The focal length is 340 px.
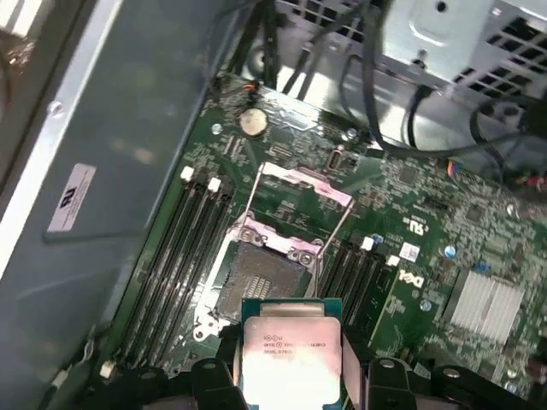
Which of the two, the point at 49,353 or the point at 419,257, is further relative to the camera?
the point at 419,257

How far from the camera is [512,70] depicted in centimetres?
22.7

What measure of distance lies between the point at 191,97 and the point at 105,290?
14.4 centimetres

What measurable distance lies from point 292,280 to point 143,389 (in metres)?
0.165

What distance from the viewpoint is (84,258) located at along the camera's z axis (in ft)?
0.574

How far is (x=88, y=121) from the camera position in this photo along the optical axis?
0.435 ft

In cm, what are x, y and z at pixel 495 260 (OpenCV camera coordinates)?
(17.0, 3.9, 25.6)

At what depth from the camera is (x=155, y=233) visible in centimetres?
25.2

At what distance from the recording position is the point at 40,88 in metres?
0.103

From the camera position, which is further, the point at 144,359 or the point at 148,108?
the point at 144,359

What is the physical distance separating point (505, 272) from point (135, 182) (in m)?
0.273

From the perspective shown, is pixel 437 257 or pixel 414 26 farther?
pixel 437 257

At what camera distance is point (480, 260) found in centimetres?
25.6

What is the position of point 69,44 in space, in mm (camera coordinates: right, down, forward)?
(-64, -52, 105)

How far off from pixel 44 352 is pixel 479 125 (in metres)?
0.336

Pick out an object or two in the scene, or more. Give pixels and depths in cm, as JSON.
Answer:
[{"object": "cpu", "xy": [291, 348], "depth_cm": 14.4}]

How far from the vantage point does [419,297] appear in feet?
0.836

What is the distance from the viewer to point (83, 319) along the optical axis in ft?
0.693
